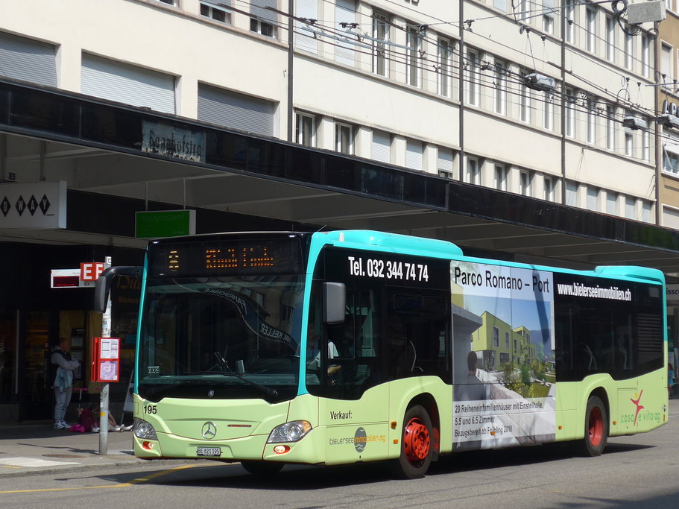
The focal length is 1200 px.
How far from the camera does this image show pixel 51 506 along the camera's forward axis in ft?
37.3

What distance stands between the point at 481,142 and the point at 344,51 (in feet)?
24.4

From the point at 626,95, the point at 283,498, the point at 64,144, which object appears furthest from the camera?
the point at 626,95

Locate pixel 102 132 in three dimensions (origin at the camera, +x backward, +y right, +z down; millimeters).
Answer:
(-17119, -3384, -1745)

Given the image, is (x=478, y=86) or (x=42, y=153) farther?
(x=478, y=86)

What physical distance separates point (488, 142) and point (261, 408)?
2463 centimetres

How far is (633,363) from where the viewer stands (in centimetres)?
1917

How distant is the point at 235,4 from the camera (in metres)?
25.8

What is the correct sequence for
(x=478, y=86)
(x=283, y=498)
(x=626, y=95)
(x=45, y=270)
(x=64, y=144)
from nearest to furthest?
1. (x=283, y=498)
2. (x=64, y=144)
3. (x=45, y=270)
4. (x=478, y=86)
5. (x=626, y=95)

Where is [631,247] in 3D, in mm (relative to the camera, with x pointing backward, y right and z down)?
(-35484, 8585, -197)

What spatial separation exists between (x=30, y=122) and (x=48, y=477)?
15.3ft

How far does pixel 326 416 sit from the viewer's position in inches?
492

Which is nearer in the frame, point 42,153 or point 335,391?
point 335,391

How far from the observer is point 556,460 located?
17524 millimetres

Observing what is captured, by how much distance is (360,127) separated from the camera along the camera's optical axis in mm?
30165

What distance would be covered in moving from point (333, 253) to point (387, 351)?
142cm

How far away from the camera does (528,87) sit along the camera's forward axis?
124 ft

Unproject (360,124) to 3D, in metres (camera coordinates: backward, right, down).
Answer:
(-30.02, 0.52, -3.26)

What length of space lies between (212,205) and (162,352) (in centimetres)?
1171

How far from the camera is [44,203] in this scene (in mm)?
17823

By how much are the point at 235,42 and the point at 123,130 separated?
28.4ft

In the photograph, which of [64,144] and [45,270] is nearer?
[64,144]

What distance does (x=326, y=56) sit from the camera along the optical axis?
94.5 ft
